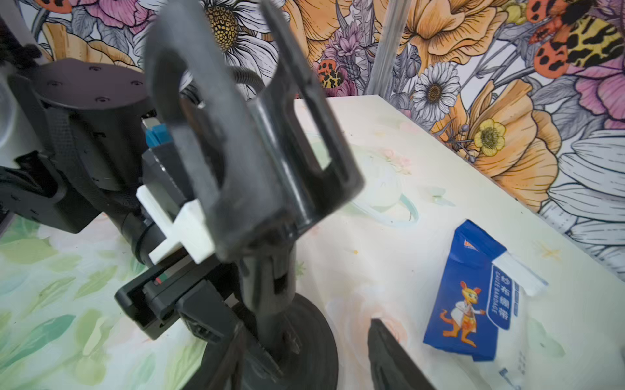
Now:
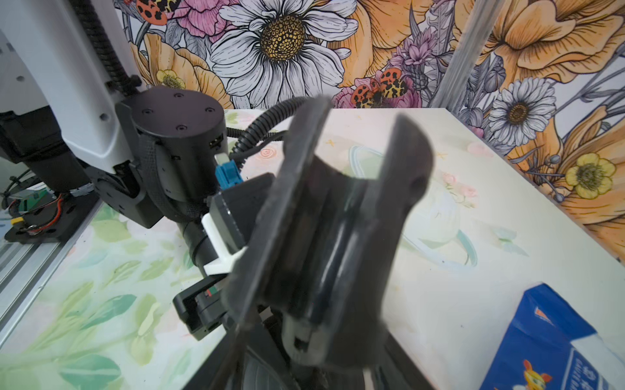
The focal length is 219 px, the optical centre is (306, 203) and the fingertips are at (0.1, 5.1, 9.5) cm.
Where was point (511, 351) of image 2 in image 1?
[451, 277]
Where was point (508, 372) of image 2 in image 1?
[451, 294]
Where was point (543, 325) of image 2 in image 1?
[471, 252]
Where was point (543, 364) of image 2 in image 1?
[474, 281]
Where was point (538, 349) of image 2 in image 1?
[469, 271]
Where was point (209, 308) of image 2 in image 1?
[161, 295]
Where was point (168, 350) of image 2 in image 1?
[125, 360]
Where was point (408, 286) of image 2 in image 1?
[365, 248]
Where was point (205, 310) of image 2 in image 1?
[155, 298]
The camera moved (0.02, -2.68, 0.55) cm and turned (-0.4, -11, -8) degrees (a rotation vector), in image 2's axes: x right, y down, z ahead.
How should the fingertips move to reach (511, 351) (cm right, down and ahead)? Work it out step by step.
Same point in image 1: (451, 277)
Lens distortion: small, but non-square pixels can throw off triangulation
Depth by eye ~ 18.9 cm
Right of the camera ~ 17.8 cm
Down from the camera ~ 11.9 cm
From the fingertips = (right, down, depth) - fingertips = (17.8, 11.9, 18.9) - (0.1, 5.1, 9.5) = (17.7, 6.8, 9.4) cm
Between the fingers? no
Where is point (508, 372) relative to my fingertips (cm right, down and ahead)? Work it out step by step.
Same point in image 1: (451, 294)
Lens distortion: small, but non-square pixels can throw off triangulation
Depth by eye ~ 17.9 cm
Right of the camera ~ 16.6 cm
Down from the camera ~ 12.9 cm
From the fingertips = (right, down, depth) - fingertips = (16.6, 12.9, 17.9) - (0.1, 5.1, 9.5) = (16.5, 7.8, 8.4) cm
Between the fingers? no
